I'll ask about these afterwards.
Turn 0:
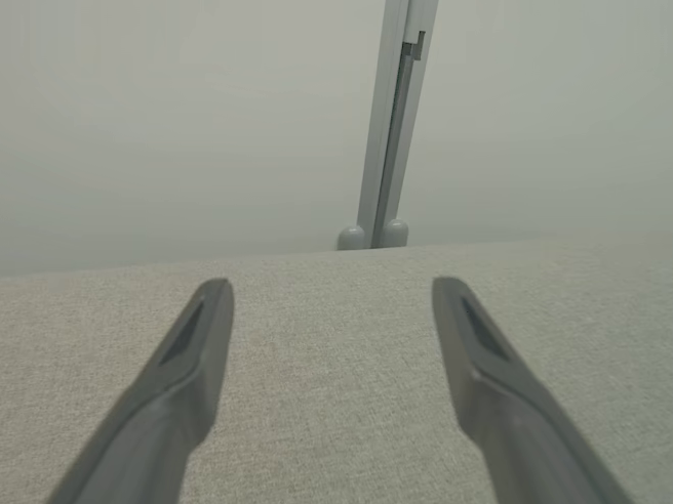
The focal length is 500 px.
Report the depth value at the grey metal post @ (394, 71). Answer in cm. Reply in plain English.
Seen from the camera, the grey metal post @ (394, 71) lies at a depth of 63.9 cm.
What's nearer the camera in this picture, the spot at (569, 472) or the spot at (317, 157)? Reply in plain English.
Of the spot at (569, 472) and the spot at (317, 157), nearest the camera position is the spot at (569, 472).
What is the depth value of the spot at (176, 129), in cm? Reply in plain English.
The image puts the spot at (176, 129) at a depth of 59.5 cm.
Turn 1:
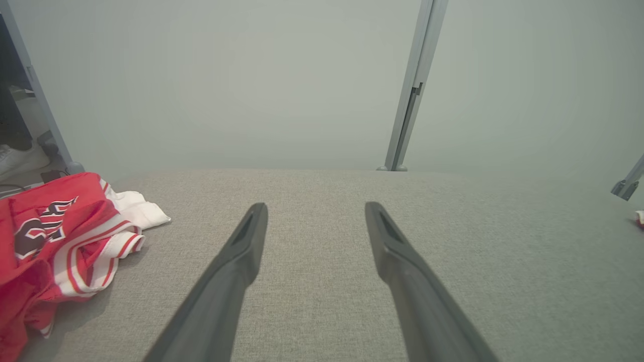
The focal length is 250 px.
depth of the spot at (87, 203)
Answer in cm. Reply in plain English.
The range from the camera to the spot at (87, 203) is 23.5 cm.
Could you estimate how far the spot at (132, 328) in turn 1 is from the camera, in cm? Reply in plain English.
The spot at (132, 328) in turn 1 appears at a camera distance of 20.7 cm.
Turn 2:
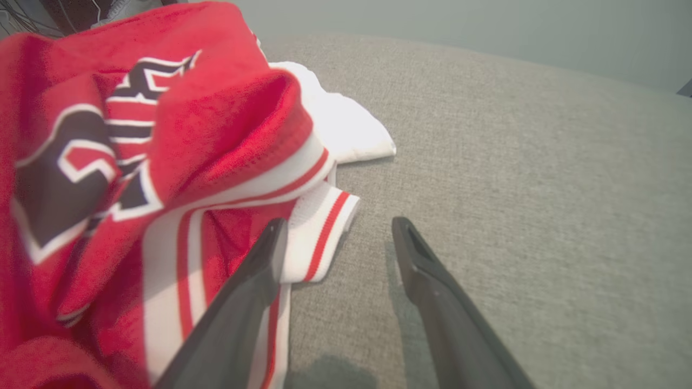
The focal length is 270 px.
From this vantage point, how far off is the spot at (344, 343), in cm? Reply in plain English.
From the lens, the spot at (344, 343) is about 9.1 cm away.
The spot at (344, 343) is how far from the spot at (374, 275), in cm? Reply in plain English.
From the spot at (374, 275) to the spot at (344, 343) it is 2.7 cm.
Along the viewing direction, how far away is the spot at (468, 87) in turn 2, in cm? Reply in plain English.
The camera is separated from the spot at (468, 87) in turn 2 by 17.8 cm.
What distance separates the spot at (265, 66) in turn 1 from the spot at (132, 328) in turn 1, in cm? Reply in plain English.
From the spot at (265, 66) in turn 1 to the spot at (132, 328) in turn 1 it is 62.4 cm.
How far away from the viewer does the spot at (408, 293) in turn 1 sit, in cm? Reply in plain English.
The image puts the spot at (408, 293) in turn 1 at a depth of 6.8 cm.
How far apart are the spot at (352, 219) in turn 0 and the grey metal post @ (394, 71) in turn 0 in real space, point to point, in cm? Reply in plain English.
The grey metal post @ (394, 71) in turn 0 lies at a distance from the spot at (352, 219) in turn 0 of about 21.1 cm.
